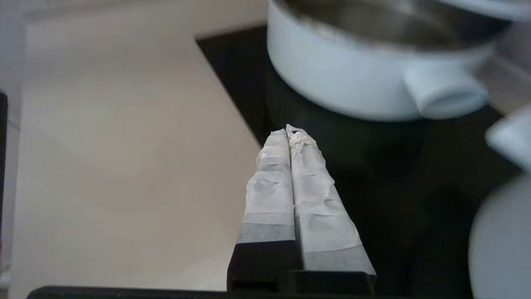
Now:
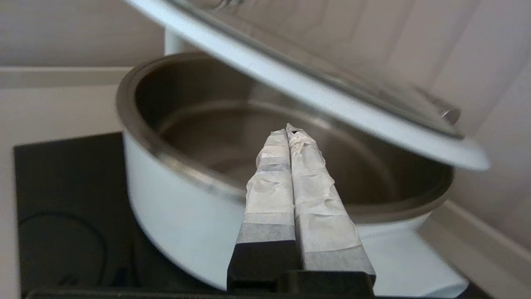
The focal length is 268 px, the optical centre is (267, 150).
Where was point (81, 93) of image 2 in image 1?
out of view
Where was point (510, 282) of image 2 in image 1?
out of view
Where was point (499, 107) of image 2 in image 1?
out of view
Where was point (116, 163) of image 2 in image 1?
[253, 43]
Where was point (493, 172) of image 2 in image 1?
out of view
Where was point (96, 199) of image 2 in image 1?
[251, 63]
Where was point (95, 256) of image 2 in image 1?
[262, 90]
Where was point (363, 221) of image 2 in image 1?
[424, 51]
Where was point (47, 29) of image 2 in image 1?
out of view
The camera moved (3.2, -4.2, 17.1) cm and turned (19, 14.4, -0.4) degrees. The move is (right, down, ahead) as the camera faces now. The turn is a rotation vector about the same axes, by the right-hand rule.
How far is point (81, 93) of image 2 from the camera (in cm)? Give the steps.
Same point in image 1: out of view, so can't triangulate
Depth ≈ 42.8 cm
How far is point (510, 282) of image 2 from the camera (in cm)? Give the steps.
Same point in image 1: out of view, so can't triangulate
Depth ≈ 29.4 cm
